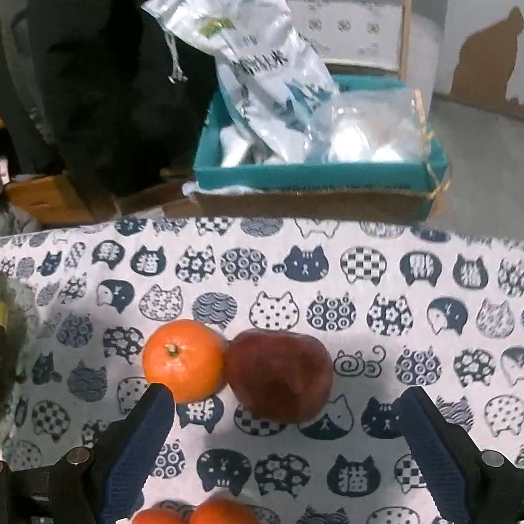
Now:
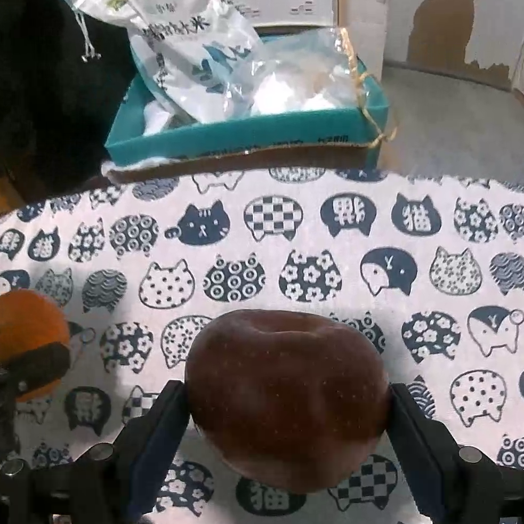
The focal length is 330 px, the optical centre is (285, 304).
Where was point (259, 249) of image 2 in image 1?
[352, 290]
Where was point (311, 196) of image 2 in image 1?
[393, 250]
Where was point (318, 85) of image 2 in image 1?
[388, 136]
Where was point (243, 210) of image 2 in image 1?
[340, 256]
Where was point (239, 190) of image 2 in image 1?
[336, 239]
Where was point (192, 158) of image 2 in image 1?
[274, 191]
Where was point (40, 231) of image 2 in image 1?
[142, 247]
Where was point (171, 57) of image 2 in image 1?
[256, 91]
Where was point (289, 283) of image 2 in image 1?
[375, 320]
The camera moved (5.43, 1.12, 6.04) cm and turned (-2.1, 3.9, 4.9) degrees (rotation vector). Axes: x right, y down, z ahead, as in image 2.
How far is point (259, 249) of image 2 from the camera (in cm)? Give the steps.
In image 1: (352, 290)
Lens distortion: small
Without the rotation = (352, 290) rotated by (2.1, -3.9, -4.9) degrees = (327, 273)
Parallax in x = 327 - 259 = 68 px
Pixels from centre = 327 - 285 = 42 px
Depth = (focal length * move right - pixels from centre * move ahead) / parallax = (330 * 5.43 - 42 * 6.04) / 68 = (1791.9 - 253.68) / 68 = 1538.22 / 68 = 22.6 cm
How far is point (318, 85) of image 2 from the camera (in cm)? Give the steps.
In image 1: (388, 136)
Lens distortion: too large to triangulate
Estimated depth ~ 34.5 cm
